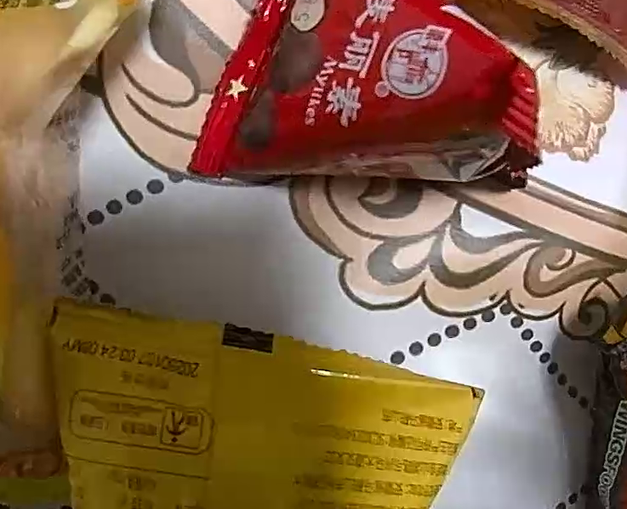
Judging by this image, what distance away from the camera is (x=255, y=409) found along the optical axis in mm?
76

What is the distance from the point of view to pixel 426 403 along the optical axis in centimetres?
8.4

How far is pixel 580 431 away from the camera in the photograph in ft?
0.348

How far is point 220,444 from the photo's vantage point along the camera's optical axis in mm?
73

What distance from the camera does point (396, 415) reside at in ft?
0.269

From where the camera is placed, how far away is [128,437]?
70mm

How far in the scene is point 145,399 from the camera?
7.1 cm

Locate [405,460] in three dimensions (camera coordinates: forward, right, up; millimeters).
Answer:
(81, 16, -33)

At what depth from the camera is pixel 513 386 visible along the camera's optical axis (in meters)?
0.103

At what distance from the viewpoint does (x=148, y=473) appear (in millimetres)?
70
